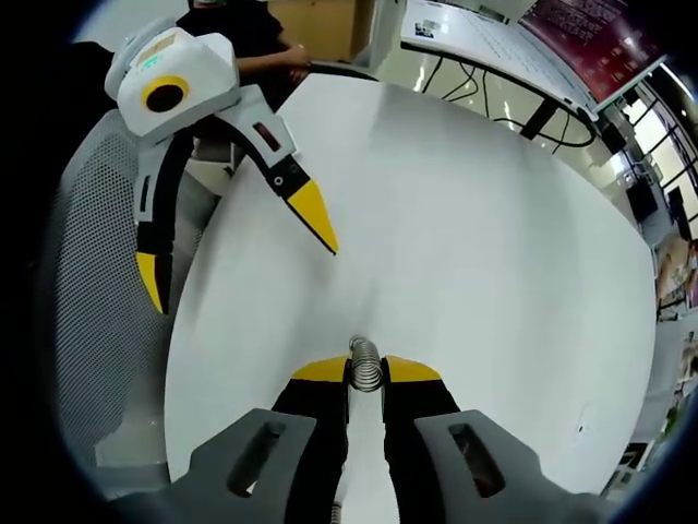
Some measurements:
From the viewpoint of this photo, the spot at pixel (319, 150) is 24.3 cm away.
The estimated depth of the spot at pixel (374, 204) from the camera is 22.4 cm.
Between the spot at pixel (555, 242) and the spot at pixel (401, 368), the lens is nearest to the spot at pixel (401, 368).
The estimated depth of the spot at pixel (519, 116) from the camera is 133.9 cm.
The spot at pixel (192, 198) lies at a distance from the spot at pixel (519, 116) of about 226.6 cm.
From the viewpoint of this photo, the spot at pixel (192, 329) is 17.5 cm away.
